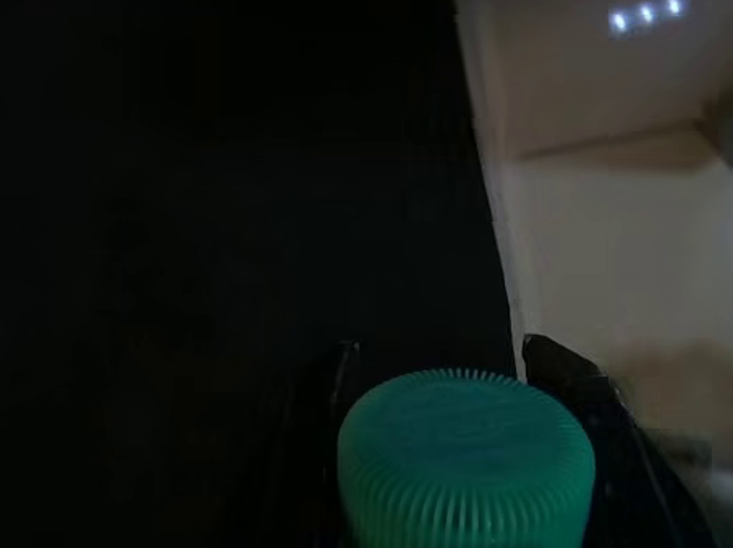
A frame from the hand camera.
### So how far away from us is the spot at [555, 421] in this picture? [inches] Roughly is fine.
About 3 inches

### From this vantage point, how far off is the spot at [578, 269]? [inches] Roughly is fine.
About 25 inches

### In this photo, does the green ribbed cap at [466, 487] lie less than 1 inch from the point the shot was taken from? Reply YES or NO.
NO

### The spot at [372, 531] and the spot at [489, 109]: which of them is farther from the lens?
The spot at [489, 109]

